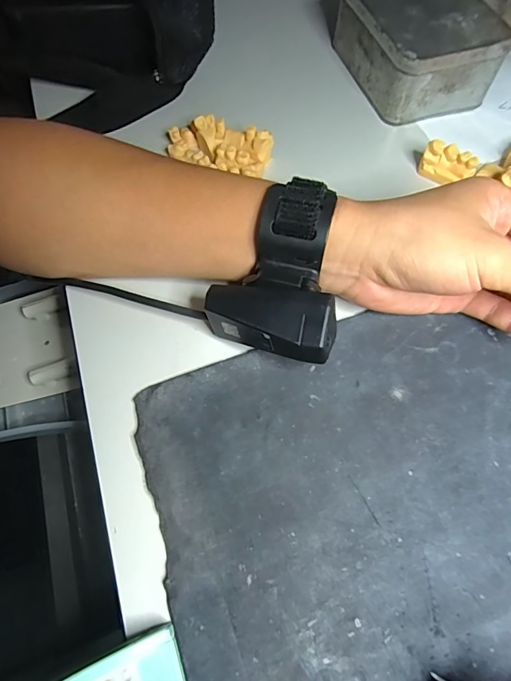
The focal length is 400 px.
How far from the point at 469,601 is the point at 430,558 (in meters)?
0.02

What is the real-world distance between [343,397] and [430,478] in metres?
0.06

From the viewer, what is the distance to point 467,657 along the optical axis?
0.17 metres

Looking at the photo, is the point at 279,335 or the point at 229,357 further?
the point at 229,357

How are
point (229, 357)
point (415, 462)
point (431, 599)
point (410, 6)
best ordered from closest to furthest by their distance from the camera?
point (431, 599) < point (415, 462) < point (229, 357) < point (410, 6)

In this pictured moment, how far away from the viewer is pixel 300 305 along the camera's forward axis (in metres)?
0.20

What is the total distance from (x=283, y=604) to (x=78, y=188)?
0.23 meters

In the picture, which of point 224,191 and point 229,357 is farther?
point 229,357

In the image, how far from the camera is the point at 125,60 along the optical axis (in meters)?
0.32

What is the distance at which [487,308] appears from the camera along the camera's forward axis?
23.4 cm

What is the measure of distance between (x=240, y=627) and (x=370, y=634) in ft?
0.19

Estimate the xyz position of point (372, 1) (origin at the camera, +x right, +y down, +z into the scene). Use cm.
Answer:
(9.0, -26.2, 31.2)

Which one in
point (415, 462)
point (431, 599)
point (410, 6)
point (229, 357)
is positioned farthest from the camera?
point (410, 6)

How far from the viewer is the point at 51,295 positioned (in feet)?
1.07

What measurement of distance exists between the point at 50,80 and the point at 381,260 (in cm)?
33.3

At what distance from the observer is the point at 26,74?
1.114 ft

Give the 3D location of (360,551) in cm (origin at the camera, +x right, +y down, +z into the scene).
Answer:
(5.1, 10.2, 19.2)

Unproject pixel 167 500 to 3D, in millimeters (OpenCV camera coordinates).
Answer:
(-44, 81, 201)

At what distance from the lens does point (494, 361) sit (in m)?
0.24

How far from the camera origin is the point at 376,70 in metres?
0.32

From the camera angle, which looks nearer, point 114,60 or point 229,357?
point 229,357

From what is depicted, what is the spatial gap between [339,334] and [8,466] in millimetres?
373

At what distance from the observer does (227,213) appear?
0.705ft
